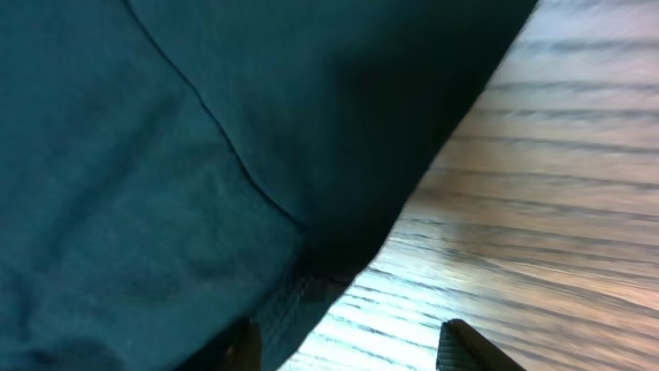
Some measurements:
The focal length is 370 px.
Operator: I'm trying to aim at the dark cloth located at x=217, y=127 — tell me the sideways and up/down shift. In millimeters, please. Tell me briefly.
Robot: Translate 42 mm left and 43 mm up.
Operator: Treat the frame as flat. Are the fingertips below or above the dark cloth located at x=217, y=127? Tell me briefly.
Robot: The fingertips appear below the dark cloth located at x=217, y=127 in the frame.
